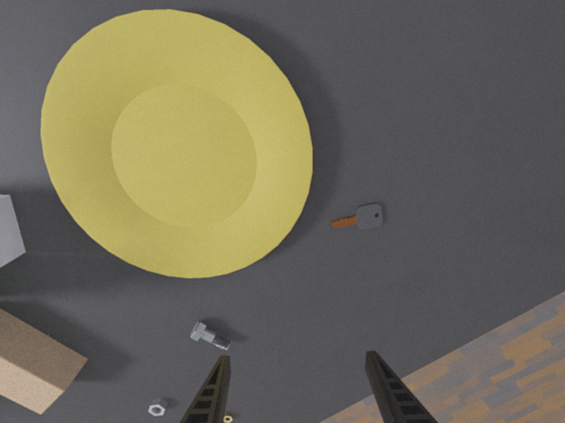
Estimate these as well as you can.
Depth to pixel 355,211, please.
24.9 centimeters.
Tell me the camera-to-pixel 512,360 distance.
119.4 centimeters.
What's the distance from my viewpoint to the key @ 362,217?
24.8 centimeters.
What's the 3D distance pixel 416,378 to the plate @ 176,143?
139.6 centimeters.
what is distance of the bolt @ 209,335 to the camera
28.0 centimeters.
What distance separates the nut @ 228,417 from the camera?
32.9 centimeters.
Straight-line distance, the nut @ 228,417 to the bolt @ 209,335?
12.3 centimeters.
